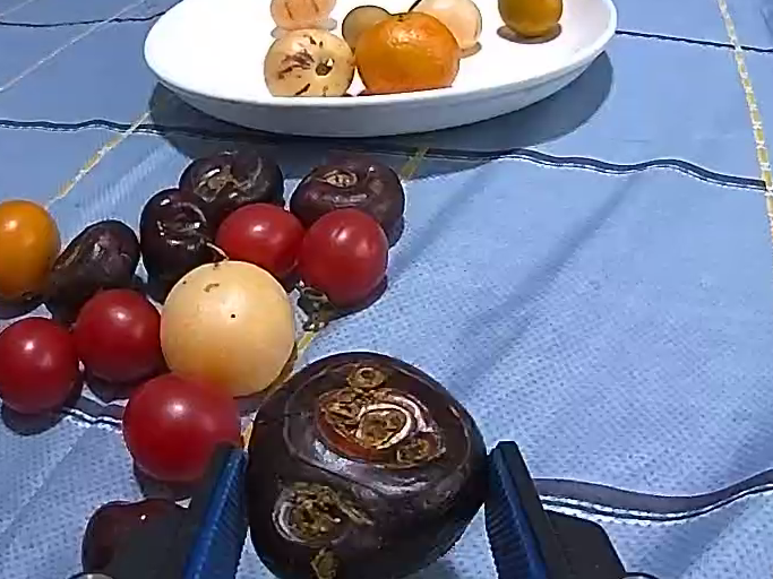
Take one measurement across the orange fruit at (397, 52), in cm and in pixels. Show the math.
Real size ≈ 4.6 cm
Edges: (356, 57), (458, 47)
Size in pixels = √((458 - 356)² + (57 - 47)²) = 102 px
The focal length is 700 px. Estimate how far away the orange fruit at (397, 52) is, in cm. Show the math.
Depth = focal length · real size / size in pixels = 700 · 4.6 / 102 = 31.6 cm
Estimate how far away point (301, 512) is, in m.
0.106
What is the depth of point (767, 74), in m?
0.337
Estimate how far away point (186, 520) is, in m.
0.091
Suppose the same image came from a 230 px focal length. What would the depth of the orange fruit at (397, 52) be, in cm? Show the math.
Depth = focal length · real size / size in pixels = 230 · 4.6 / 102 = 10.4 cm
